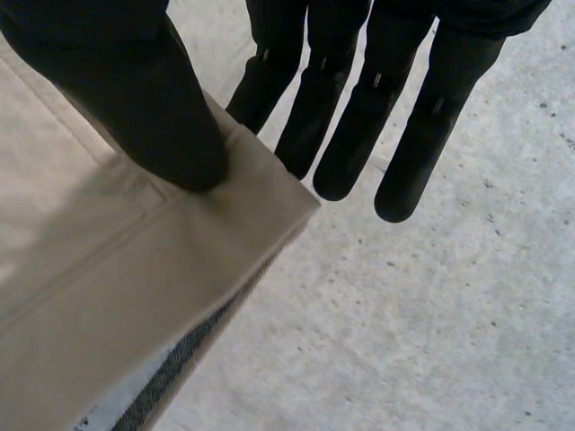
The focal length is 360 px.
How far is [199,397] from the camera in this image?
483 millimetres

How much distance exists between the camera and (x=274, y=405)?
48.4 centimetres

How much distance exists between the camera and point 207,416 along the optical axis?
483mm

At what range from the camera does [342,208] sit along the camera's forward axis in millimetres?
484

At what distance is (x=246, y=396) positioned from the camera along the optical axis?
1.587 ft

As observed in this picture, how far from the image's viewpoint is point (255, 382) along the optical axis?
484 millimetres
